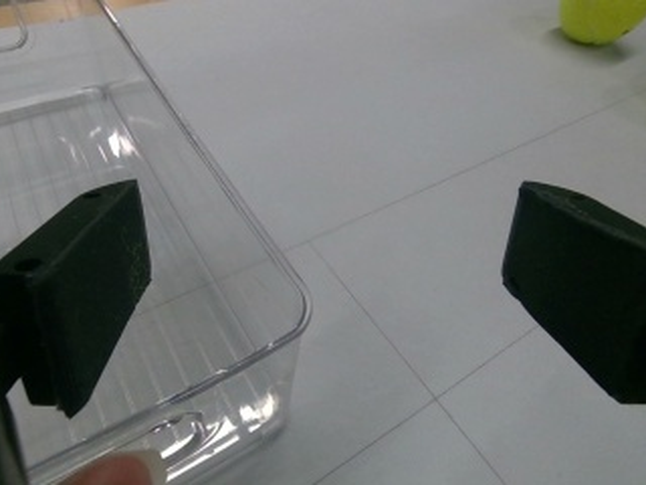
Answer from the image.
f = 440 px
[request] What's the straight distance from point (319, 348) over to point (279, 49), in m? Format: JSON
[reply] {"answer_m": 0.255}
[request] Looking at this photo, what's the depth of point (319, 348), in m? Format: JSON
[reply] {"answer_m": 0.178}
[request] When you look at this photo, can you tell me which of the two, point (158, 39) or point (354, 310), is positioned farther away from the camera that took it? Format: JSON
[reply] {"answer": "point (158, 39)"}
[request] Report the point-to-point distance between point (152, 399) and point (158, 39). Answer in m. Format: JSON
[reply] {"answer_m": 0.291}
